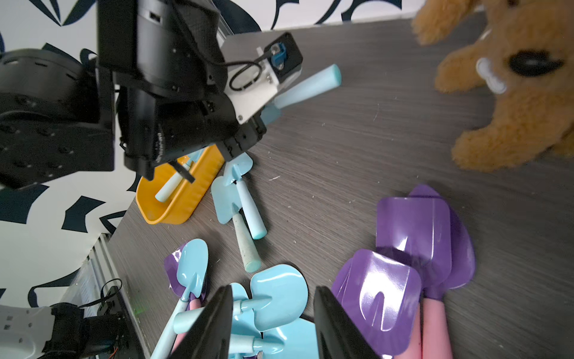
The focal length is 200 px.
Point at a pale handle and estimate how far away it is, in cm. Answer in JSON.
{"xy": [256, 225], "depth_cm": 32.2}
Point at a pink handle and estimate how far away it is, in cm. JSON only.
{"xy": [431, 348], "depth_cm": 18.2}
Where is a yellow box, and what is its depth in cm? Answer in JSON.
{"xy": [172, 212], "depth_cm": 39.7}
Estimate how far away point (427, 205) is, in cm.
21.4
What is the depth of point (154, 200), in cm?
47.2
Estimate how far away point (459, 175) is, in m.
0.23
